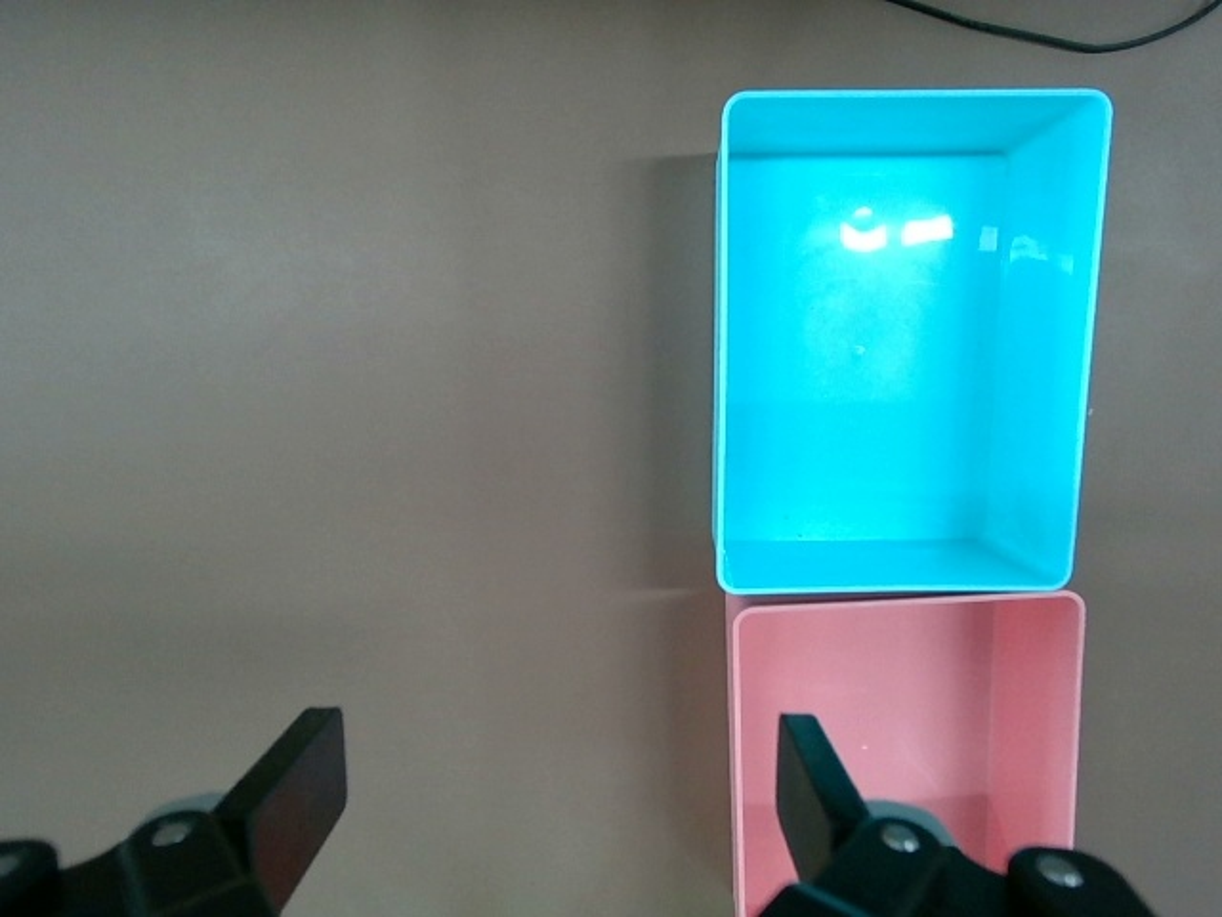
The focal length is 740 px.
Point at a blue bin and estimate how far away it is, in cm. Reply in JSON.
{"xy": [909, 234], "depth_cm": 56.0}
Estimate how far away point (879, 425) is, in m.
0.58
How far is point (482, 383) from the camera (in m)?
0.58
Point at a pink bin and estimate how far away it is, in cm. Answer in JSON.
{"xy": [944, 698], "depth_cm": 61.1}
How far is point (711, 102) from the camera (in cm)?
54.7
